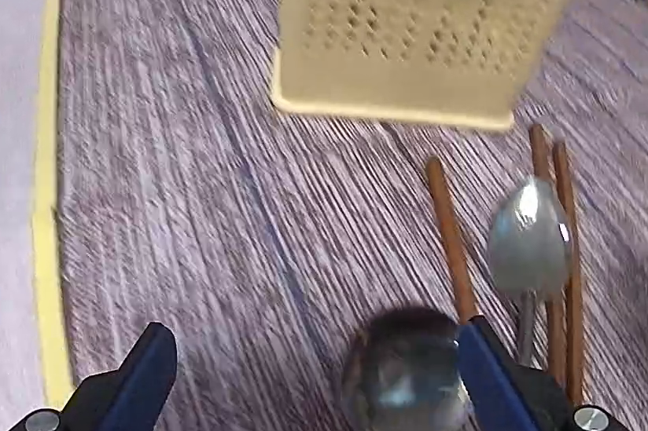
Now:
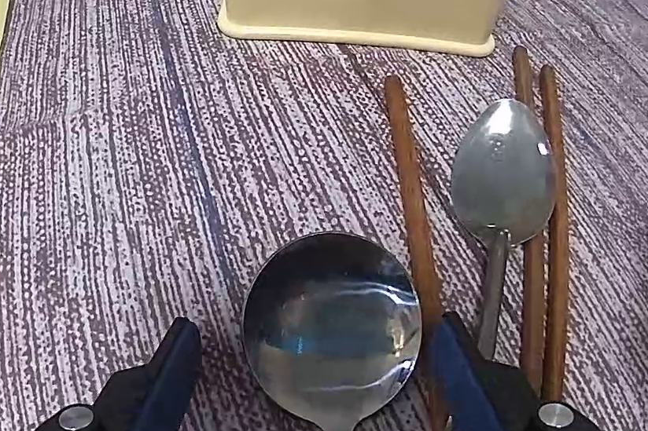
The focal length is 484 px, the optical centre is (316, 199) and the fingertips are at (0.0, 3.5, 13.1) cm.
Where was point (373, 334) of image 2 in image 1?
[438, 383]
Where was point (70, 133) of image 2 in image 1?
[147, 204]
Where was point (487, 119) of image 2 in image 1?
[516, 198]
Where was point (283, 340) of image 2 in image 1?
[367, 391]
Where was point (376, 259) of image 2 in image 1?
[442, 326]
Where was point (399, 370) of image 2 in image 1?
[458, 410]
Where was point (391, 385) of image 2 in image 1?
[453, 421]
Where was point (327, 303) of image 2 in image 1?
[400, 361]
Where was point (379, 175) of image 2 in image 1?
[428, 246]
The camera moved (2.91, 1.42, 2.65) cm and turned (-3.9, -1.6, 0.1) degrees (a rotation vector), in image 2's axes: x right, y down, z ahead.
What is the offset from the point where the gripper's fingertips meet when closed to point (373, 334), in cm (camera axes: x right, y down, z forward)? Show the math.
In image 1: (438, 383)
Lens distortion: too large to triangulate
Depth by eye ≈ 11.1 cm
Right of the camera = (x - centre x) * depth / focal length = (373 - 316) * 11.1 / 484 = 1.3 cm
Down from the camera = (y - centre y) * depth / focal length = (334 - 199) * 11.1 / 484 = 3.1 cm
From the fingertips = (right, down, depth) - fingertips = (1.3, 3.1, 11.1) - (0.0, 3.5, 13.1) = (1.3, -0.4, -2.0) cm
Would the fingertips close on that exact spot? yes
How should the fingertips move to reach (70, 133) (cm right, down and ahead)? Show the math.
In image 1: (147, 204)
Lens distortion: too large to triangulate
Depth by eye ≈ 16.4 cm
Right of the camera ≈ -9.3 cm
Down from the camera ≈ -2.5 cm
From the fingertips = (right, down, depth) - fingertips = (-9.3, -2.5, 16.4) - (0.0, 3.5, 13.1) = (-9.3, -6.0, 3.3) cm
Would the fingertips close on that exact spot? no
